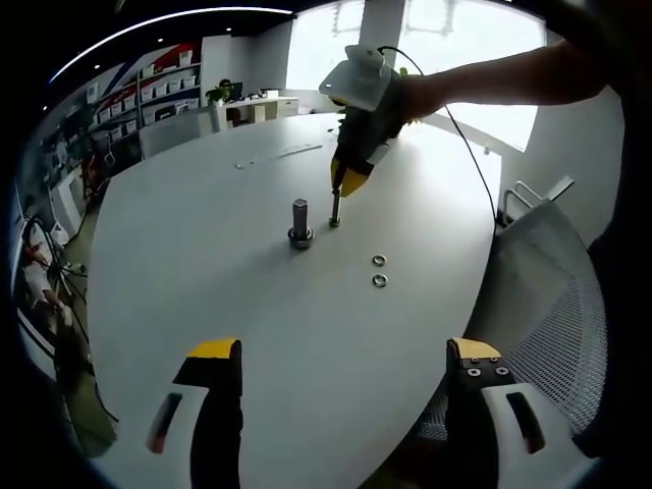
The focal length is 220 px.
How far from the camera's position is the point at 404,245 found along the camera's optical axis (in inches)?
12.93

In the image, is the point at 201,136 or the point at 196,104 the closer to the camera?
the point at 201,136

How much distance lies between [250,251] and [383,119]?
0.24 m

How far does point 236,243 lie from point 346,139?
0.22 meters

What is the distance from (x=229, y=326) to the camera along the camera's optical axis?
0.20 m

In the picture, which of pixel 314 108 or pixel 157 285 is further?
pixel 314 108

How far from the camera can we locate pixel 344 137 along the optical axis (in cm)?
27.4

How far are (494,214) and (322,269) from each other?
0.48m

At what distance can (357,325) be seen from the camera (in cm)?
22.2

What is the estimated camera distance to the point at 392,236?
1.115 ft

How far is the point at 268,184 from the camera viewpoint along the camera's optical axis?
1.422 feet

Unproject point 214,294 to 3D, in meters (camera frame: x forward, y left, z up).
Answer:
(0.225, 0.149, -0.055)

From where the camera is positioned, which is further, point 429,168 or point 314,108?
point 314,108

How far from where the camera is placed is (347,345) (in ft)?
0.67

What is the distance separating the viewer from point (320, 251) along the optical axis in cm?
30.0

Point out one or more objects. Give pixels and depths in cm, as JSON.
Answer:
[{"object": "bolts", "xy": [301, 223], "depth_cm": 27.6}]

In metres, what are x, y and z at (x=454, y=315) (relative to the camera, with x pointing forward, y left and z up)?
(0.239, -0.150, -0.085)

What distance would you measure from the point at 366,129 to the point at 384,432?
0.33 metres
